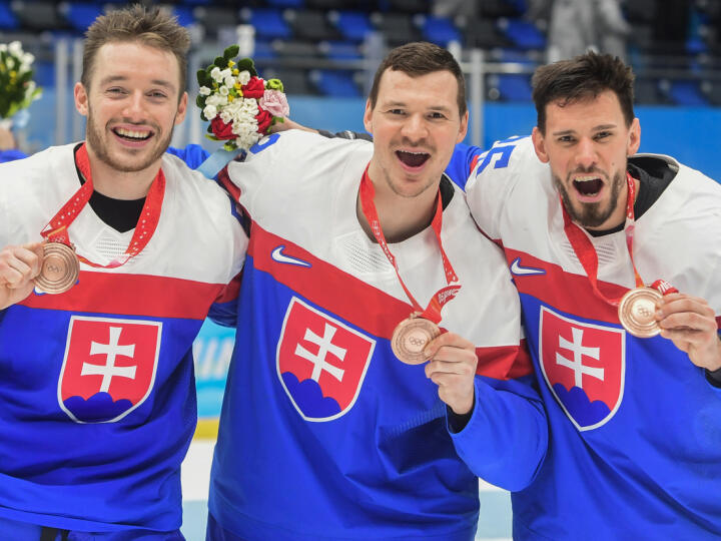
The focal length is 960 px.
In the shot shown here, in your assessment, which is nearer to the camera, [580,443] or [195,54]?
[580,443]

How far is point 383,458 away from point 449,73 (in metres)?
1.18

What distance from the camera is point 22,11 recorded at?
1125cm

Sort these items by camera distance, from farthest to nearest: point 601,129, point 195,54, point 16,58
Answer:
point 195,54 > point 16,58 > point 601,129

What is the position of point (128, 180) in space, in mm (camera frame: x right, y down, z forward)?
(-681, -263, 2798)

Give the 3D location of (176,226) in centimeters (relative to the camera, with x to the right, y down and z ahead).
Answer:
(-55, -13, 284)

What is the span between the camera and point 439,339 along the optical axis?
8.27 ft

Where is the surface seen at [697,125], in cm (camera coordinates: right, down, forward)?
(305, -131, 871)

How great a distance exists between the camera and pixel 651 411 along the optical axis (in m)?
2.84

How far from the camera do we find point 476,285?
2920 mm

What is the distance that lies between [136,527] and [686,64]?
297 inches

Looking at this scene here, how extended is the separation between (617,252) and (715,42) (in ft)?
33.8

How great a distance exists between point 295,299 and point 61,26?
971 centimetres

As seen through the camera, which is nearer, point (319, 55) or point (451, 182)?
point (451, 182)

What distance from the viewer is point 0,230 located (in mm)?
2651

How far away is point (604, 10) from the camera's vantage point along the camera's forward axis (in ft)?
33.8

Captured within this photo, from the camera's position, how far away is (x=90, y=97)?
2817mm

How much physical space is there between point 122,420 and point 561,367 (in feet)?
4.32

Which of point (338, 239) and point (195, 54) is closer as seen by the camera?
point (338, 239)

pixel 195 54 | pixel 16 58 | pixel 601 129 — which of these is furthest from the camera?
pixel 195 54

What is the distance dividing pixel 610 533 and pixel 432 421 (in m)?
0.63

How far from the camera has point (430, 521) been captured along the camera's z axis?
2.96m

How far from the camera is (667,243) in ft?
9.06
